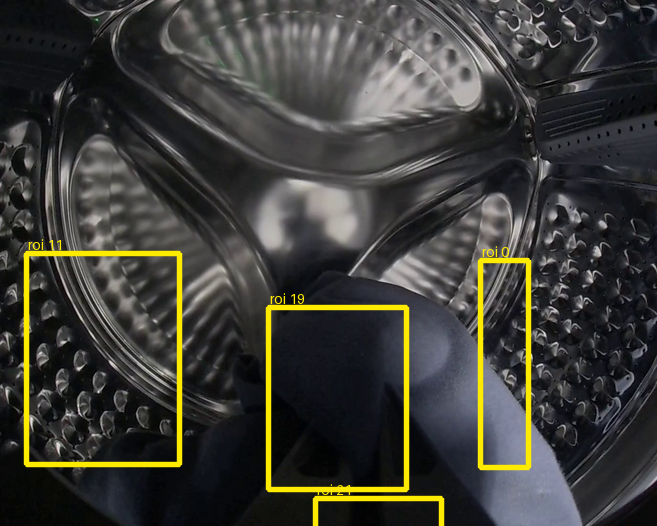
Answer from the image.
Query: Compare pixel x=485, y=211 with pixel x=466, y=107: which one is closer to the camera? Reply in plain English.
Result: That would be pixel x=466, y=107.
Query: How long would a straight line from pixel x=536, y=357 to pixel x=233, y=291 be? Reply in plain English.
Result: approx 0.297 metres
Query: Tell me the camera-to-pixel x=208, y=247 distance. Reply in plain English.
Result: Close to 0.194 metres.
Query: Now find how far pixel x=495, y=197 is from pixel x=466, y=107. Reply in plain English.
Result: Around 0.093 metres.
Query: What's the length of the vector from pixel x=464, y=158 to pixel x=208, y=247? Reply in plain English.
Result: Best guess: 0.229 metres.
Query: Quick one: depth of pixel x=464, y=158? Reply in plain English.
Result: 0.187 metres.
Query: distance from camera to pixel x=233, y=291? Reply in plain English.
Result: It's about 0.208 metres away.
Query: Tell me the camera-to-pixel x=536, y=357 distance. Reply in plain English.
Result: 0.189 metres from the camera.
